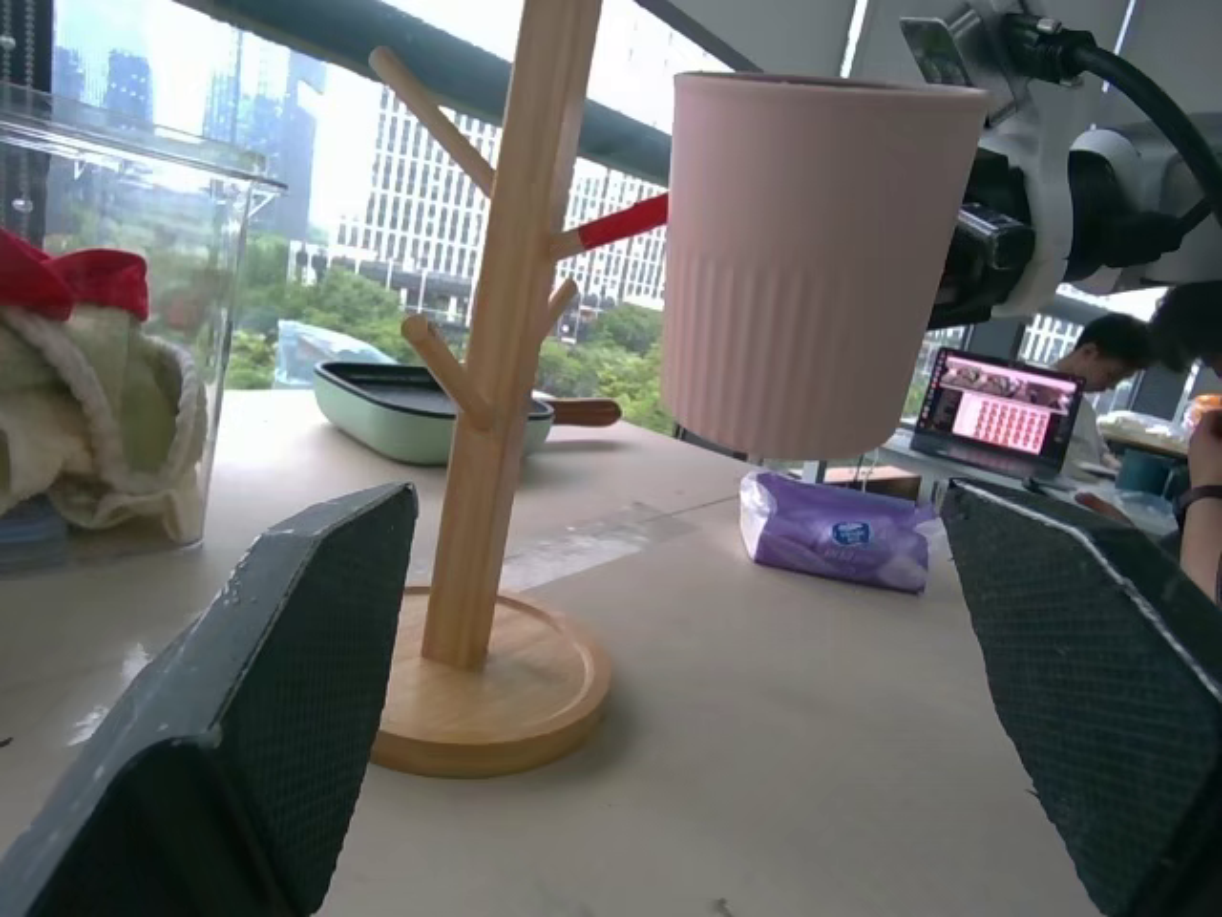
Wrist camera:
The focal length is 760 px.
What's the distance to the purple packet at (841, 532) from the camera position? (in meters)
0.538 m
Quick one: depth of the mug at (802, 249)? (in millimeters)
210 mm
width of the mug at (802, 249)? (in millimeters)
83 mm
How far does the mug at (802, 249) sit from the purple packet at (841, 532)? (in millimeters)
363 mm
